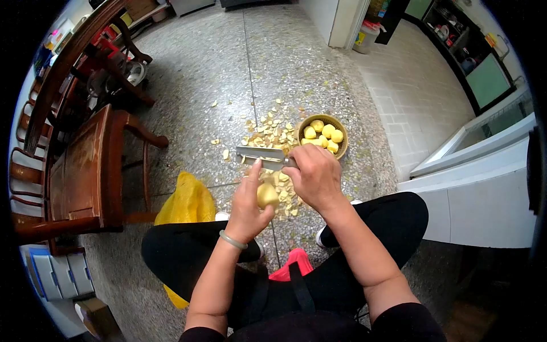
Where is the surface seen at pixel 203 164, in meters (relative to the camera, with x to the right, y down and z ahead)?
(-0.324, -0.029, 0.739)

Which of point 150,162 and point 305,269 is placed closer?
point 305,269

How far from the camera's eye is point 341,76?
81.1cm

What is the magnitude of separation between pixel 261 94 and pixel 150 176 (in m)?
0.714

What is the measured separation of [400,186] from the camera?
647 millimetres

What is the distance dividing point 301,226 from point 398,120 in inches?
31.57

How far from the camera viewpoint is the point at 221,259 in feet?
0.890

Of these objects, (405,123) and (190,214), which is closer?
(190,214)

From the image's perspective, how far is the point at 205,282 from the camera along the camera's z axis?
257 mm

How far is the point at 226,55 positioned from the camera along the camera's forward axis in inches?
33.90

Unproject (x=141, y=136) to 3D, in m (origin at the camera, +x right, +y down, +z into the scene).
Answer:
(-0.609, -0.159, 0.606)

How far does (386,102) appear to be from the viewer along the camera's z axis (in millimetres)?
826

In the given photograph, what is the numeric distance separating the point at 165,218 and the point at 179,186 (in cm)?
14.6

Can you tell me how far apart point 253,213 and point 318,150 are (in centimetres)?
15.4

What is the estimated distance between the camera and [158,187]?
0.730 m

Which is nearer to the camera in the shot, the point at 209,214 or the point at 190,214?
the point at 190,214

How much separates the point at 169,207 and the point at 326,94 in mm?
886

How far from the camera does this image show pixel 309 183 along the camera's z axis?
0.848 feet

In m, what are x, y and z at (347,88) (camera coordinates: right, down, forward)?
(0.383, -0.438, 0.796)

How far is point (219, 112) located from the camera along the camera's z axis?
786 mm

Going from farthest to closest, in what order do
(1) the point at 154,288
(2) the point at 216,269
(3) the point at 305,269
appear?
1. (1) the point at 154,288
2. (3) the point at 305,269
3. (2) the point at 216,269

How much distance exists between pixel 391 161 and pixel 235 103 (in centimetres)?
81.7

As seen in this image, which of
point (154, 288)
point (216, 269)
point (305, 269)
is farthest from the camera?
point (154, 288)
